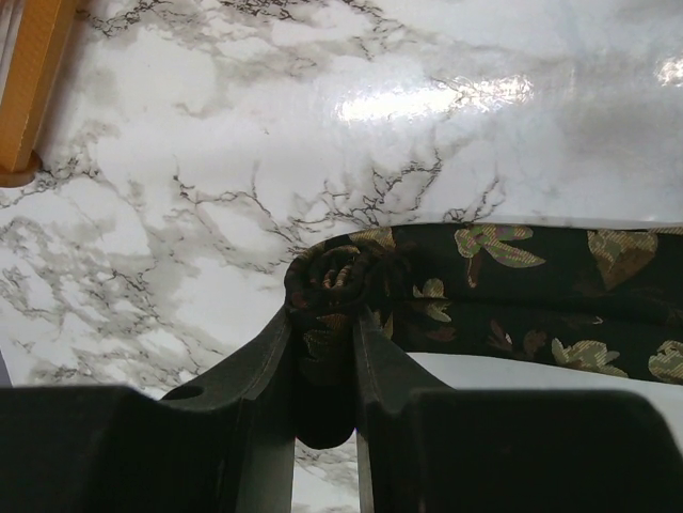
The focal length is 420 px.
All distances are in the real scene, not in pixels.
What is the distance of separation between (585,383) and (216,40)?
8.98 inches

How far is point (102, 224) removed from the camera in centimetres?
27.1

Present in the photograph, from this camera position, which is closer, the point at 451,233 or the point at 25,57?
the point at 451,233

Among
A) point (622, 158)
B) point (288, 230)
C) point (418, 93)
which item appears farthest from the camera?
point (288, 230)

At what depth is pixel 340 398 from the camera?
12.2 cm

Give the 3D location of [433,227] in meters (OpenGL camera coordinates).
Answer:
(0.037, 0.014, -0.175)

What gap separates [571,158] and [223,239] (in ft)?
0.565

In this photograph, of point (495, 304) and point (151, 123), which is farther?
point (151, 123)

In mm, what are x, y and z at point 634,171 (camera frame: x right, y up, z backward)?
(103, 32, -146)

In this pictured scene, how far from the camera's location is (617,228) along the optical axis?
0.502ft

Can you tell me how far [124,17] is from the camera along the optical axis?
0.219 metres

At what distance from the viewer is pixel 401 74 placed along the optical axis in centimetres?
16.9

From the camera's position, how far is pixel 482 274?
166 mm

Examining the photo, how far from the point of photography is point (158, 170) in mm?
238

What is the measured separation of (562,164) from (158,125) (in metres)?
0.202

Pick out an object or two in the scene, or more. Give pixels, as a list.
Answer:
- small coil [335, 280]

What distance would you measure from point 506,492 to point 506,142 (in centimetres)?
15.4

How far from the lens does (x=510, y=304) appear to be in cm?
16.9
